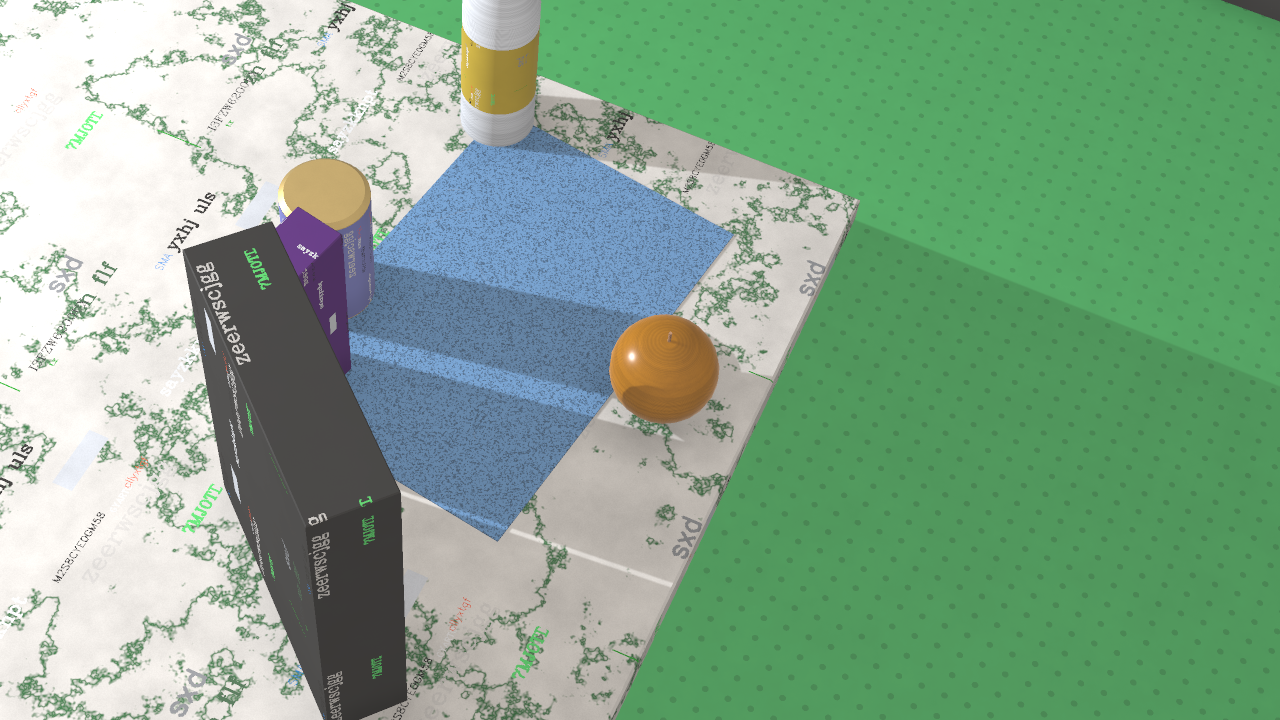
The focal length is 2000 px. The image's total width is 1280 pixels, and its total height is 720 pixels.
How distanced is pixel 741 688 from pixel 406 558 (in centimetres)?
101.7

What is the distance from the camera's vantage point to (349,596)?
3.906ft

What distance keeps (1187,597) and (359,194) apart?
4.675ft

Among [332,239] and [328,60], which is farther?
[328,60]

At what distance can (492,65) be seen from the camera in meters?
1.542

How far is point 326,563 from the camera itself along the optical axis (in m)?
1.144

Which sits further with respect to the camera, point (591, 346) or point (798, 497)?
point (798, 497)

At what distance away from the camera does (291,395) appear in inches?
45.06

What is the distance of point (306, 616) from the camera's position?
1.233 m

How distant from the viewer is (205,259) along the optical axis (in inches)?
46.90

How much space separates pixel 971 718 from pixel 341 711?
121.3cm

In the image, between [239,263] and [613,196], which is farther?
[613,196]

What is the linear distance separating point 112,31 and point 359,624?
66.6 centimetres

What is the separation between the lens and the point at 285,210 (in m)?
1.422

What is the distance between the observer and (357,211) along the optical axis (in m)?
1.425

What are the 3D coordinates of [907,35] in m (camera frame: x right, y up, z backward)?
(0.395, 0.479, -2.957)

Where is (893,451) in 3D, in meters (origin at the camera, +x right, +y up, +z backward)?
(0.324, -0.117, -2.557)

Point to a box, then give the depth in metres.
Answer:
(302, 472), 1.118 metres
